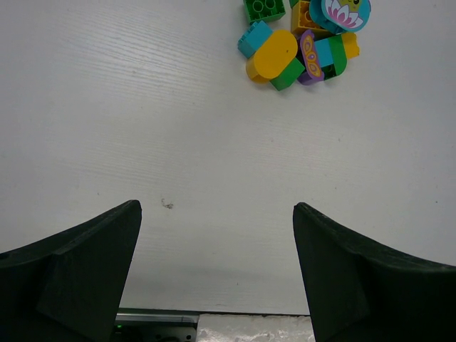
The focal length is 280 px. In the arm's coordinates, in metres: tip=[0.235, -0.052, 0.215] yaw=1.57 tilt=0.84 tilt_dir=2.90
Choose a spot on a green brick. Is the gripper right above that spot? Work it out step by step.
Green brick: at (265, 12)
Spot straight below the gripper: (180, 176)
Error right in the picture ≈ 0.101 m
Error up in the picture ≈ 0.198 m
Picture right, in the arm's axes = (cos(yaw), sin(yaw)) = (cos(1.57), sin(1.57)) = (0.001, 1.000)
Picture up, in the arm's axes = (-sin(yaw), cos(yaw)) = (-1.000, 0.001)
Move = error right * picture right + error up * picture up = 0.101 * (0.001, 1.000) + 0.198 * (-1.000, 0.001) = (-0.198, 0.101) m
New position = tip + move = (0.235, -0.052) + (-0.198, 0.101) = (0.037, 0.049) m
Distance to move = sqrt((-0.198)^2 + 0.101^2) = 0.222 m
Lined up (within 0.02 m)? 0.222 >= 0.02, so no
